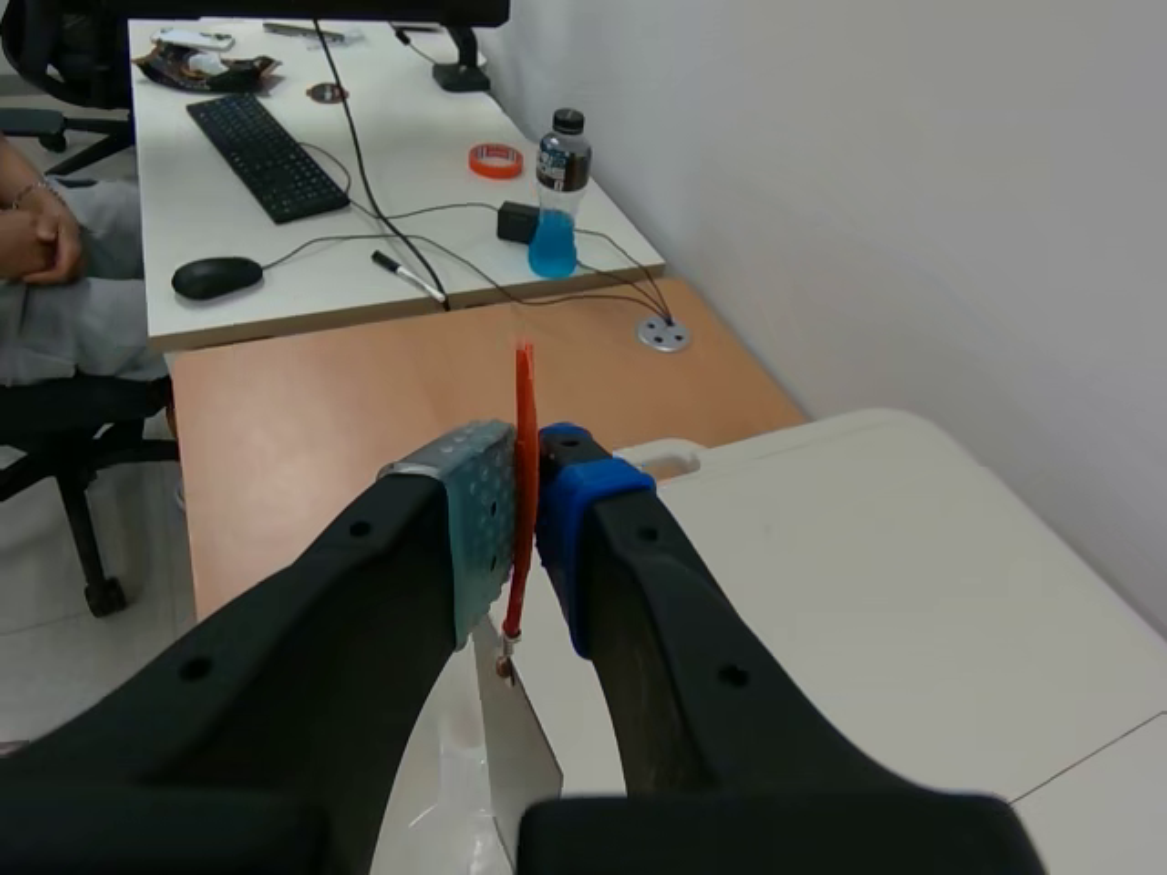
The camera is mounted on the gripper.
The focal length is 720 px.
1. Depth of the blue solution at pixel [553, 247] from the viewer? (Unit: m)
roughly 0.998 m
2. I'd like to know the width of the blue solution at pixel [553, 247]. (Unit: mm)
roughly 65 mm
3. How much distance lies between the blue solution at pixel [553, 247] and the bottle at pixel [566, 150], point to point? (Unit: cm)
roughly 14.9 cm
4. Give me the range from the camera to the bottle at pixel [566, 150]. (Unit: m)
roughly 0.882 m
